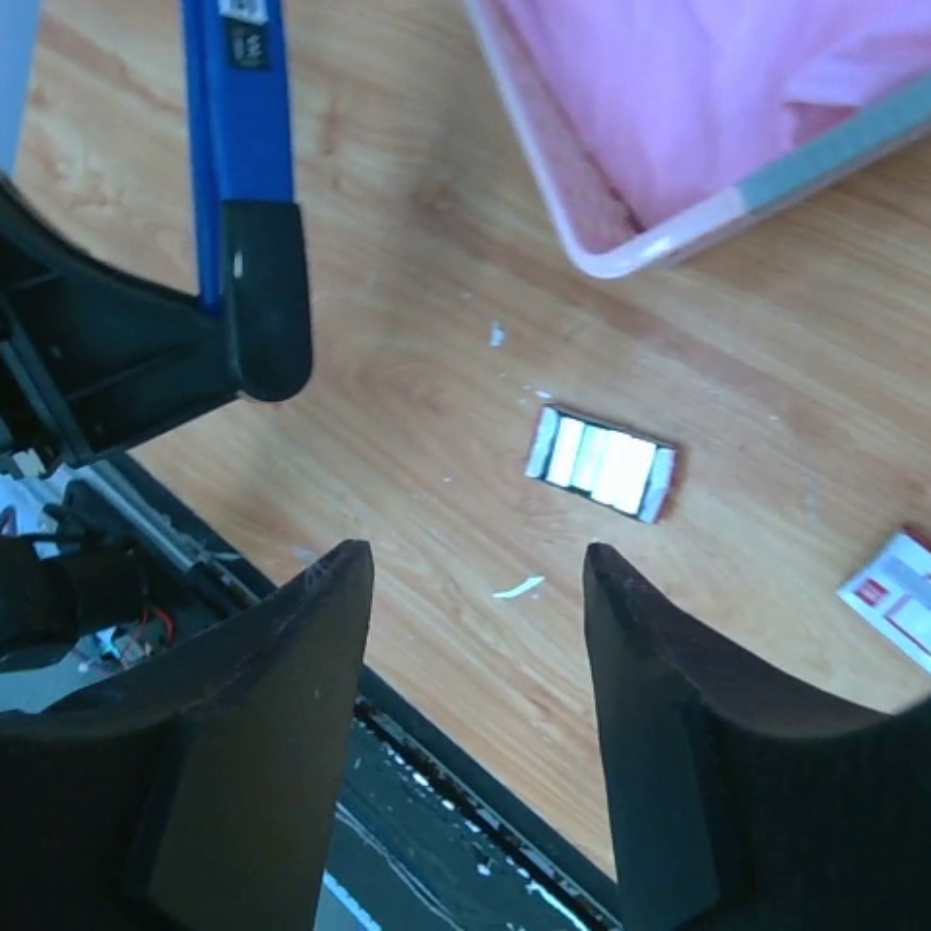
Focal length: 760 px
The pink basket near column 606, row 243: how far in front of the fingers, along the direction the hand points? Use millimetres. Approximately 183mm.
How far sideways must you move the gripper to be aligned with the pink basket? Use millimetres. 46mm to the right to line up with the pink basket.
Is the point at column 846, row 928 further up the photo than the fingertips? No.
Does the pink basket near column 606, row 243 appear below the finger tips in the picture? No.
